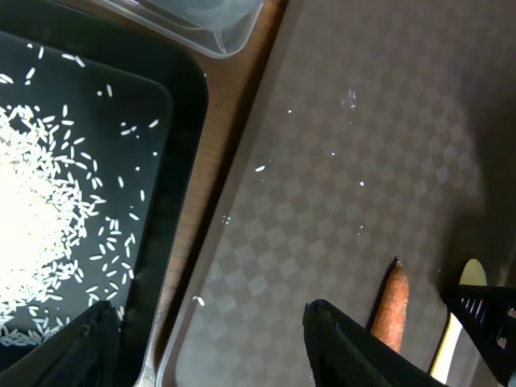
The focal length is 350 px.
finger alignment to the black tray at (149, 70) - 1.3 in to the left, then 1.9 in up
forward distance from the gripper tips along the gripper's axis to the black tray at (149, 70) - 5.3 in
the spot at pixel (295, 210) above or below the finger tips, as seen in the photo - above
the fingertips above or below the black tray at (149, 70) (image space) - below
